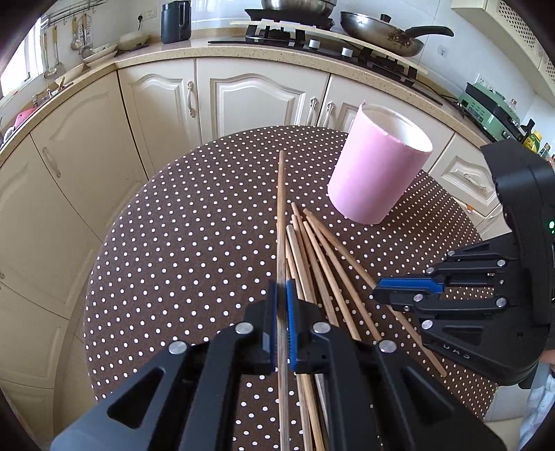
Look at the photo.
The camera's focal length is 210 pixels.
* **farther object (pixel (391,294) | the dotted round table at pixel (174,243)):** The dotted round table at pixel (174,243)
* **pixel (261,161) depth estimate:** 9.5 inches
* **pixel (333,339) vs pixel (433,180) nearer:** Pixel (333,339)
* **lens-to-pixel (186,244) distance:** 6.8 inches
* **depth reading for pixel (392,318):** 6.2 inches
